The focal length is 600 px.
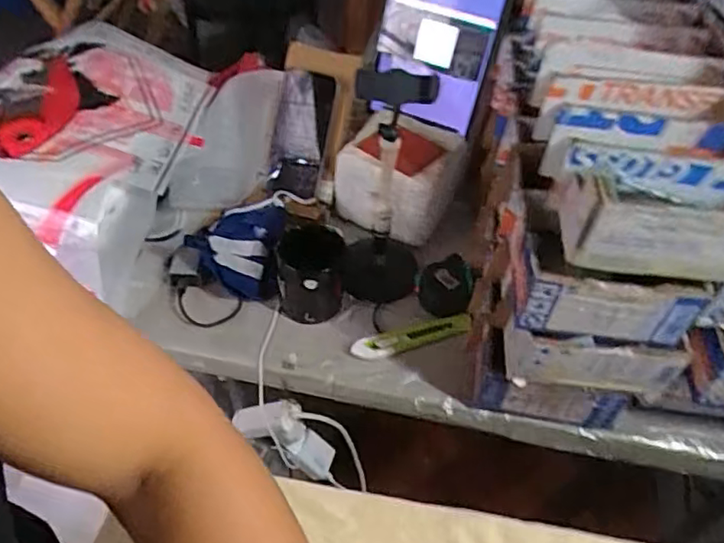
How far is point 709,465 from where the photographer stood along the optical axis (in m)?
0.662

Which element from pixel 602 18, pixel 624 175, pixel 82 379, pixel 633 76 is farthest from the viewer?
pixel 602 18

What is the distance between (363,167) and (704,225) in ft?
1.524

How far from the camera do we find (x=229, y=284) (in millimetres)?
759

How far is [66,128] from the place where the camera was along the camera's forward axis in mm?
785

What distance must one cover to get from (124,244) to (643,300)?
61.1cm

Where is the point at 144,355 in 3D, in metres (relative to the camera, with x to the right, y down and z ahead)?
(-0.112, 0.043, 0.306)

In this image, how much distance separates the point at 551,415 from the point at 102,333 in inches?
20.34

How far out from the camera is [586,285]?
19.65 inches

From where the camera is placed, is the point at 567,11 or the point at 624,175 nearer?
the point at 624,175

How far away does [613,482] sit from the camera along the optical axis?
1170 mm

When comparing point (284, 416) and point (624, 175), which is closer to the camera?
point (624, 175)

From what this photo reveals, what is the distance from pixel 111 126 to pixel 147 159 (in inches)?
2.61

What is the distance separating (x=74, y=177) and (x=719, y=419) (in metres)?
0.831

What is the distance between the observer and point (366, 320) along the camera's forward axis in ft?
2.525

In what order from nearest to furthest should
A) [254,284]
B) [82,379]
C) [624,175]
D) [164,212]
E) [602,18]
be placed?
[82,379], [624,175], [602,18], [254,284], [164,212]

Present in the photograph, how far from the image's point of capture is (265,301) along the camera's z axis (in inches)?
30.05

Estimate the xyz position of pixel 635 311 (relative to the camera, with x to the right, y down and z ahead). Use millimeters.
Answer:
(237, 35, 511)

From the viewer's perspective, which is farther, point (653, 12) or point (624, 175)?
point (653, 12)

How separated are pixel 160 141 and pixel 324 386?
41.0cm

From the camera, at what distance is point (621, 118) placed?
1.704ft

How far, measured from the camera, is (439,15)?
2.754 feet

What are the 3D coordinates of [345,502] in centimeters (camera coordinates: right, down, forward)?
(-1.3, 18.1, 46.0)
